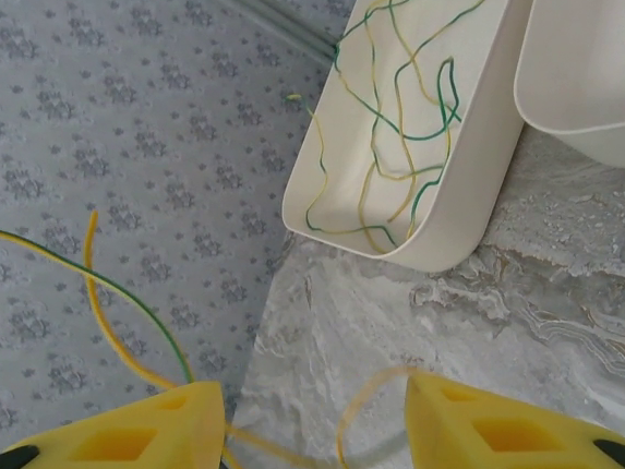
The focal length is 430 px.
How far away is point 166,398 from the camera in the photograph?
0.267ft

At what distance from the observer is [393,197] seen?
46.5cm

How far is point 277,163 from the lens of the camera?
746mm

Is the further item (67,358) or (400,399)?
(67,358)

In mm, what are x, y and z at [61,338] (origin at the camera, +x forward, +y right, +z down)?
(566, -338, 141)

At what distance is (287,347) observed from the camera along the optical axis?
558 mm

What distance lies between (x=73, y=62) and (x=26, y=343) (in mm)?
385

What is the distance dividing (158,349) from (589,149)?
59.1 cm

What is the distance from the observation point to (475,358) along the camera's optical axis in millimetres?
325

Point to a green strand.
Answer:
(100,280)

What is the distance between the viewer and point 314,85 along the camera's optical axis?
0.790 m

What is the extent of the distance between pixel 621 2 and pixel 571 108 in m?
0.092

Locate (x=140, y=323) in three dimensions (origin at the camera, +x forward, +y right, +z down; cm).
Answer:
(61.9, -25.2, 13.0)

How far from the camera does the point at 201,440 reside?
0.078 metres

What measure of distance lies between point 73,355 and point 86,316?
2.10 inches

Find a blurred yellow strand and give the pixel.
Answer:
(374, 381)

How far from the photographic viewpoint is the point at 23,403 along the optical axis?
54.1cm

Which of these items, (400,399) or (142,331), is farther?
(142,331)

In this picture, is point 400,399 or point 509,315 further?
point 400,399
